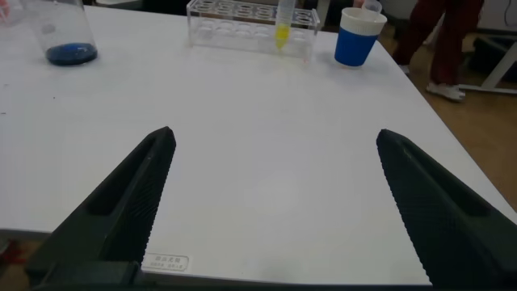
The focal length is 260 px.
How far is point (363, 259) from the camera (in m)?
0.228
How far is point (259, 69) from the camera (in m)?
0.463
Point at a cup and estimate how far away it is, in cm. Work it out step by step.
Location: (359, 29)
Edges: (338, 34), (375, 40)
Apparent size = √((375 − 338)² + (40 − 34)²) = 37 px
Physical size ≈ 6.4 cm
Depth = focal length × physical size / apparent size = 260 × 6.4 / 37 = 45.0 cm
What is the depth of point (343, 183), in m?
0.290
